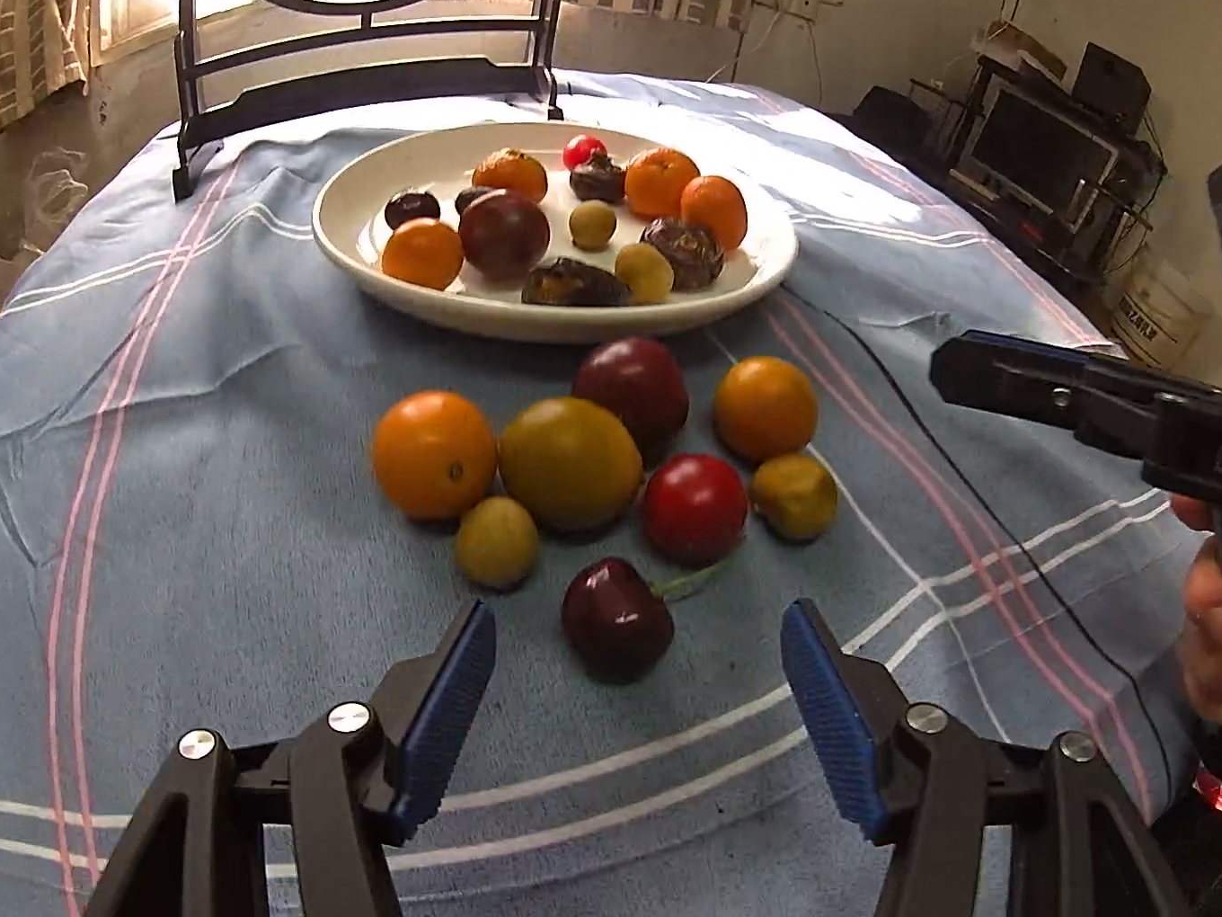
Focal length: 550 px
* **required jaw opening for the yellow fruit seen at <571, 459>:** 1.6in.
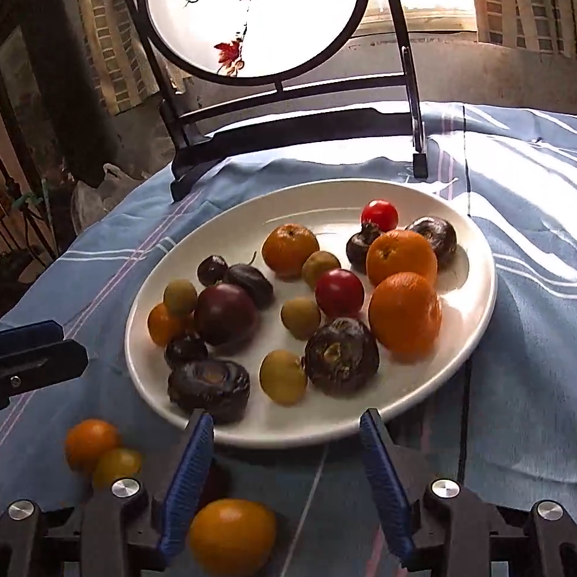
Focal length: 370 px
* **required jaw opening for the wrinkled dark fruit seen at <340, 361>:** 1.6in.
